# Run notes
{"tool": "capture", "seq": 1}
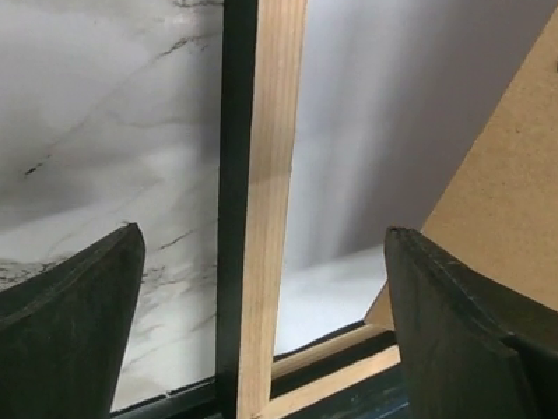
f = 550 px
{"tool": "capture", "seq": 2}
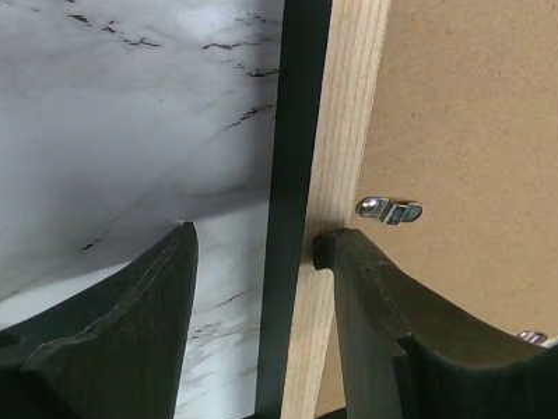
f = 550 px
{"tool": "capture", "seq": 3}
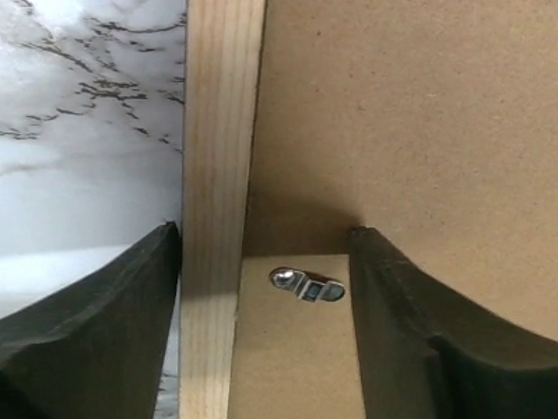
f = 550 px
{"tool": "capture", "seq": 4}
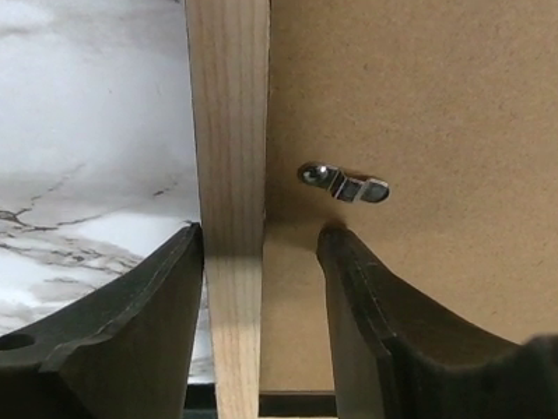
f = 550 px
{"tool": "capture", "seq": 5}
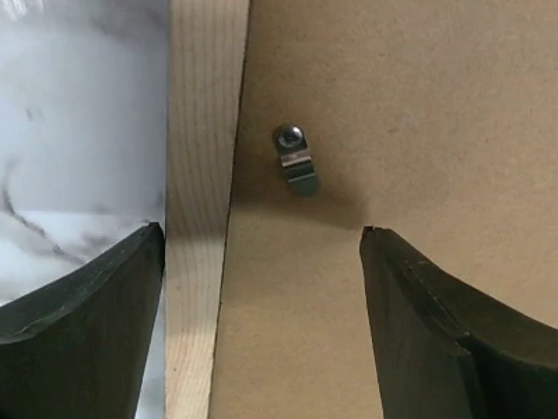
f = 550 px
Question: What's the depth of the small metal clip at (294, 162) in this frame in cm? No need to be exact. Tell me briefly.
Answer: Somewhere near 15 cm.

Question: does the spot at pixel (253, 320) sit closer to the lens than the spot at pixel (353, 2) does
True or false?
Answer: False.

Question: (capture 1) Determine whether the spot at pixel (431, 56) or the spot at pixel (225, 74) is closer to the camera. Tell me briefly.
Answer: The nearer one is the spot at pixel (225, 74).

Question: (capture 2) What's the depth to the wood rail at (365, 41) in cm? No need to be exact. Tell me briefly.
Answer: Close to 12 cm.

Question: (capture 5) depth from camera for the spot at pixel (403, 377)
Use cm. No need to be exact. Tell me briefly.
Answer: Maybe 11 cm.

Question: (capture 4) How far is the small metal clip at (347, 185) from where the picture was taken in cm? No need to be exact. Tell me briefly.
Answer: It's roughly 15 cm from the lens.

